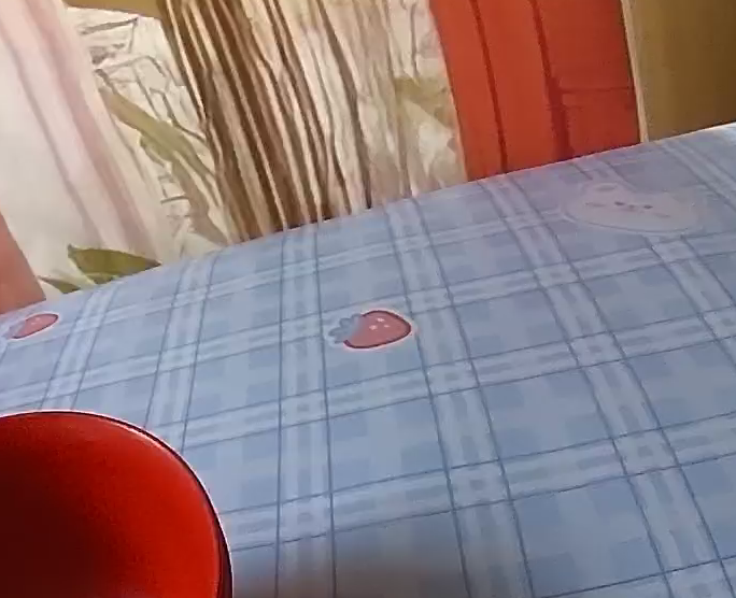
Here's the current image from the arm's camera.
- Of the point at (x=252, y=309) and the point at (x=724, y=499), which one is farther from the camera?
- The point at (x=252, y=309) is the more distant one.
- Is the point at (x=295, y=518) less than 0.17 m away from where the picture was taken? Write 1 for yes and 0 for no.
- 0
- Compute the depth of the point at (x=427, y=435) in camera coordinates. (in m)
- I'd estimate 0.255 m.
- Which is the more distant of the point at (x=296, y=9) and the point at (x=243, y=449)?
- the point at (x=296, y=9)
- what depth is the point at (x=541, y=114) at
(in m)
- 0.441 m, roughly.
